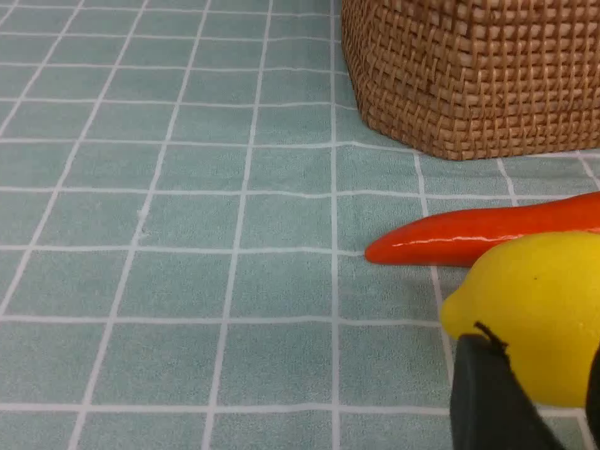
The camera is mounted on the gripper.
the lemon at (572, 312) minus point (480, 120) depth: -11.4 centimetres.
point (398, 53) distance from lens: 29.6 centimetres.
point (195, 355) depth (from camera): 23.1 centimetres.
